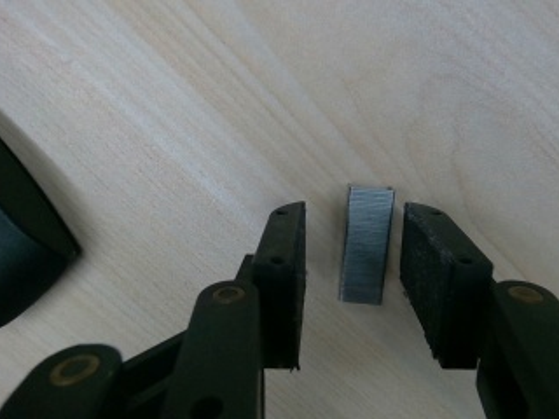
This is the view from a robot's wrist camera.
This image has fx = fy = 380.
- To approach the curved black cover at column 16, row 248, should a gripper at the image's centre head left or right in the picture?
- left
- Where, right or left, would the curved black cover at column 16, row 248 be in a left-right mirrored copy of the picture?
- right
